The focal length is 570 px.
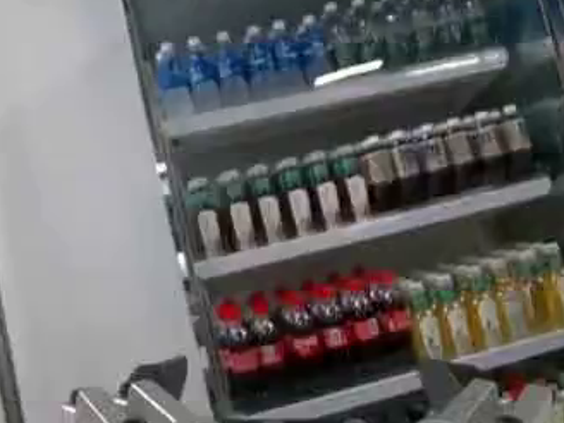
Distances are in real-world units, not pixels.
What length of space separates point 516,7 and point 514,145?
0.331 m

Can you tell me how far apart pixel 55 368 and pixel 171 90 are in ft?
3.172

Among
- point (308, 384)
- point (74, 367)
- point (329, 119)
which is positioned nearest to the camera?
point (308, 384)

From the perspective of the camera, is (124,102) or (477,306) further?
(124,102)

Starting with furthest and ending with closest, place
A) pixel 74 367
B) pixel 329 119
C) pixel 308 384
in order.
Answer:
pixel 74 367
pixel 329 119
pixel 308 384

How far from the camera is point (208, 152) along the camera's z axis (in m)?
1.587

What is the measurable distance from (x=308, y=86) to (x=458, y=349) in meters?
0.724

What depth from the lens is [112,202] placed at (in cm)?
181.5

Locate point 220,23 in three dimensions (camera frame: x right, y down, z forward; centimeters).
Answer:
(-16.7, -51.2, 155.9)

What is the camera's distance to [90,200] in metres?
1.810

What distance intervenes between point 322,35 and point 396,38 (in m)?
0.188

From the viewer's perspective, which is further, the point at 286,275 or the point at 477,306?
the point at 286,275

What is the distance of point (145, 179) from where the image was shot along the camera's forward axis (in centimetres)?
183.0

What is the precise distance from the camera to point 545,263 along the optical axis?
4.531 feet

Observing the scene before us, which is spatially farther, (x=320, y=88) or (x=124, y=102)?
(x=124, y=102)

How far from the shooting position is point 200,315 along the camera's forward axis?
3.761 ft

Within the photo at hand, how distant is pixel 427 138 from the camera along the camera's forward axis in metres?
1.410

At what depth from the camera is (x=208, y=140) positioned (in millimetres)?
1446

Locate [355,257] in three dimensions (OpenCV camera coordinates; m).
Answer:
(0.215, 0.135, 1.677)

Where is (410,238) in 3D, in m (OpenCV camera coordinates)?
(0.382, 0.081, 1.704)

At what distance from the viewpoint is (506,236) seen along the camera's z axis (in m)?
1.682

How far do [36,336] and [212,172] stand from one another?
29.92 inches

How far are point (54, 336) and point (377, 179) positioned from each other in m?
1.117
